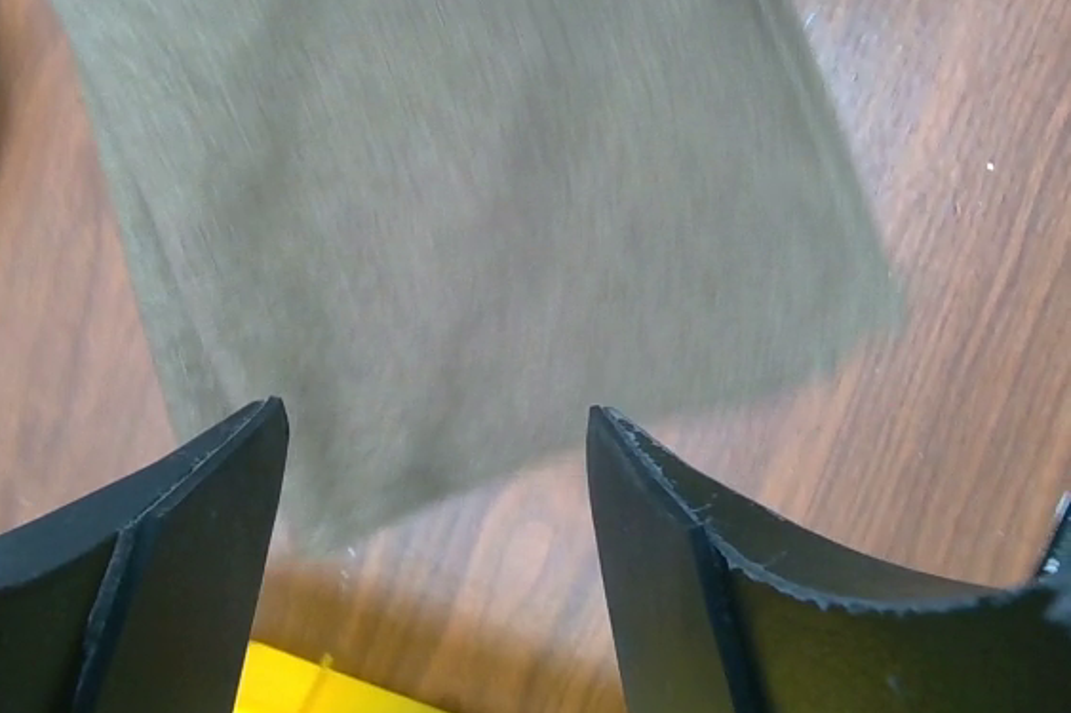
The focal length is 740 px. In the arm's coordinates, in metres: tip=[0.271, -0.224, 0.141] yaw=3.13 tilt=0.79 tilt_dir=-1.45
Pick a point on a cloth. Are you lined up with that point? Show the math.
Cloth: at (476, 160)
Going straight down, the gripper lands at: (491, 344)
Offset right in the picture ≈ -0.006 m
Offset up in the picture ≈ 0.067 m
Picture right, in the arm's axes = (cos(yaw), sin(yaw)) = (cos(3.13), sin(3.13)) = (-1.000, 0.012)
Picture up, in the arm's axes = (-sin(yaw), cos(yaw)) = (-0.012, -1.000)
Move = offset right × picture right + offset up × picture up = -0.006 × (-1.000, 0.012) + 0.067 × (-0.012, -1.000) = (0.005, -0.067) m
Target = tip + move = (0.271, -0.224) + (0.005, -0.067) = (0.276, -0.291) m
Distance to move = √(0.005² + (-0.067)²) = 0.067 m
Lined up (within 0.02 m)? 0.067 ≥ 0.02, so no
